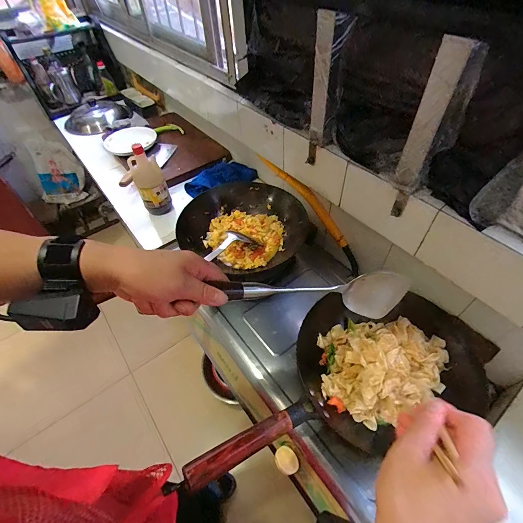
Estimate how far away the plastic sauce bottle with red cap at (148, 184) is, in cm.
91.6
